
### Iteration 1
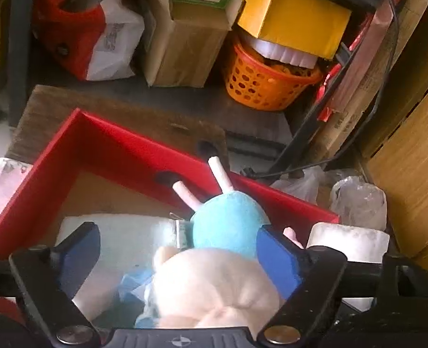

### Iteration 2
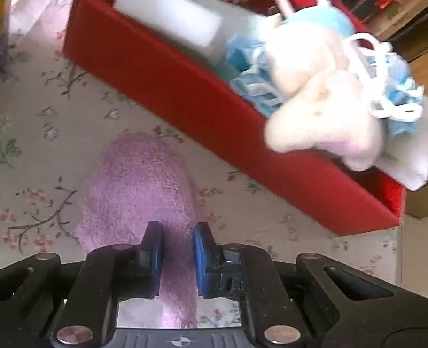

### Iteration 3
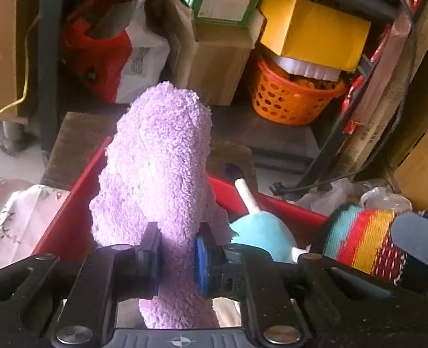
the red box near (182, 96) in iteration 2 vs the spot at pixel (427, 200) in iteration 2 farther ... the spot at pixel (427, 200) in iteration 2
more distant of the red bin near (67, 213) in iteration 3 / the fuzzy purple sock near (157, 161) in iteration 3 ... the red bin
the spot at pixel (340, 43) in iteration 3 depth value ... 587 millimeters
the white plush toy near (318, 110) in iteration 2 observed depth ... 167 millimeters
